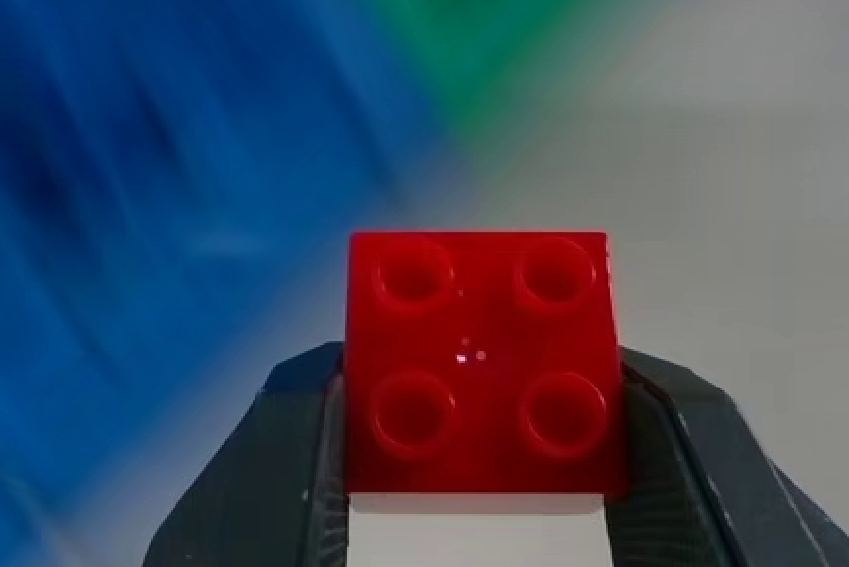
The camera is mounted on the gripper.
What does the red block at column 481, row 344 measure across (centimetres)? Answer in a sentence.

The width across the red block at column 481, row 344 works out to 3.2 centimetres.

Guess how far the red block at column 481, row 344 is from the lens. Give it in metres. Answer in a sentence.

In this image, the depth of the red block at column 481, row 344 is roughly 0.091 metres.

